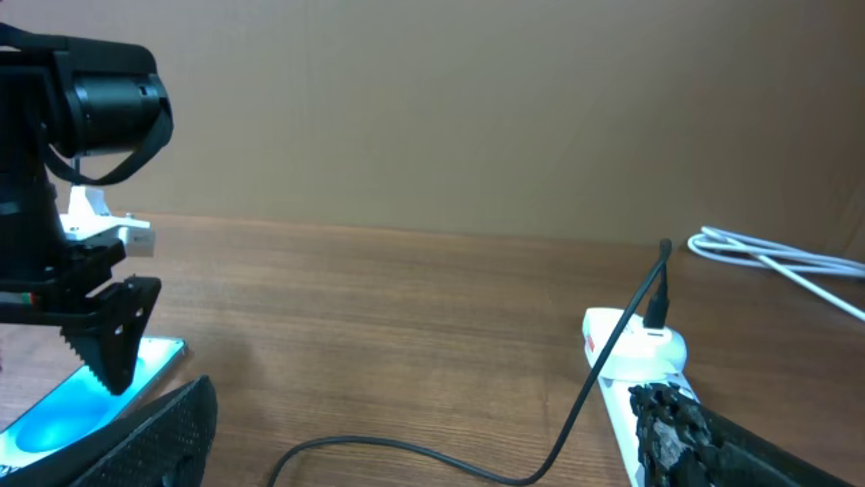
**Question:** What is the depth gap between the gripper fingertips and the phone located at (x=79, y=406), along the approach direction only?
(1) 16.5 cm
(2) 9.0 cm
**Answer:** 1

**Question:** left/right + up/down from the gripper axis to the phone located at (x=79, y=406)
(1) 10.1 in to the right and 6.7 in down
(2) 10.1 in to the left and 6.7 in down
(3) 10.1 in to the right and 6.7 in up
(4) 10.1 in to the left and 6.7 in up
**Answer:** 2

